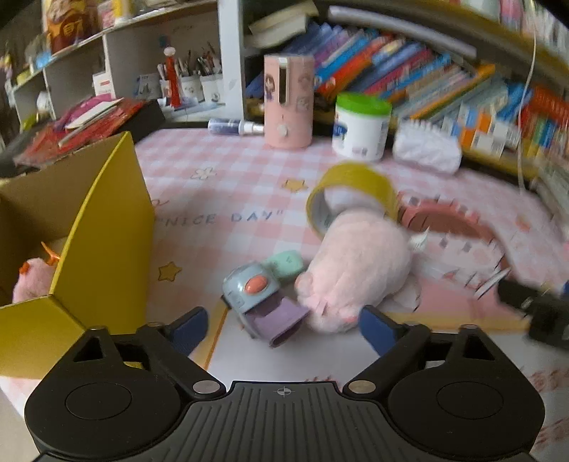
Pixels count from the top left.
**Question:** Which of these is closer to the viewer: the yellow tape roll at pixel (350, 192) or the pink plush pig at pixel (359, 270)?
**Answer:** pink plush pig

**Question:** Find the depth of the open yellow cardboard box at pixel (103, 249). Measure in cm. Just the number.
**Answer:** 15.5

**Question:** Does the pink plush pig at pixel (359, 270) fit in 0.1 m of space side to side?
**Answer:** yep

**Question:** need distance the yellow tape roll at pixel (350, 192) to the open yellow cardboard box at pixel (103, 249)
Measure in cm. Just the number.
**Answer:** 21.2

